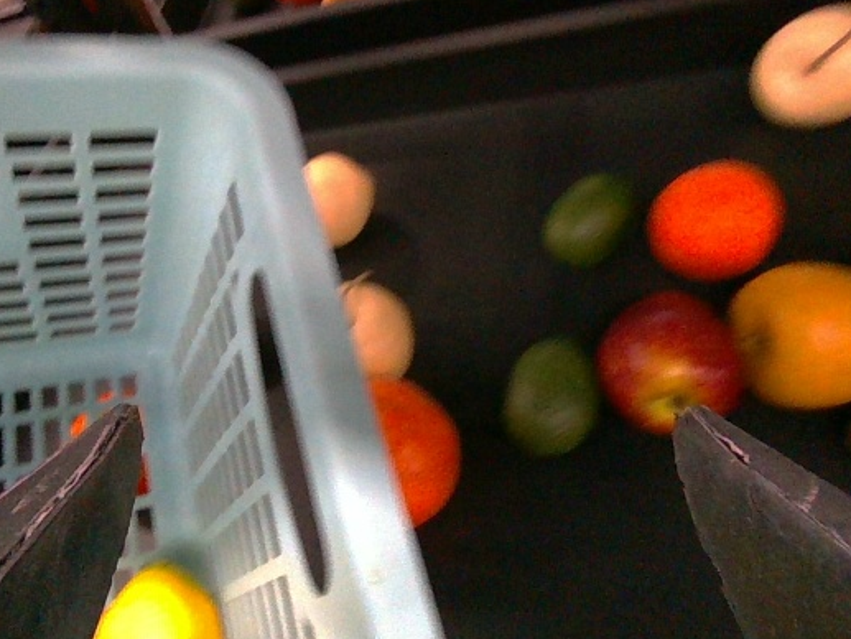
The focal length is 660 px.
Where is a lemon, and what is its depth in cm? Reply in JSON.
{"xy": [160, 629], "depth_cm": 28.9}
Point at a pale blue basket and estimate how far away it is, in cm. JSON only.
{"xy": [318, 358], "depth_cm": 18.5}
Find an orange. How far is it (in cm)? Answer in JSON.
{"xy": [711, 218], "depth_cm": 43.8}
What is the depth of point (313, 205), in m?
0.210
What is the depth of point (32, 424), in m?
0.336
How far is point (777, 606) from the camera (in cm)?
7.9
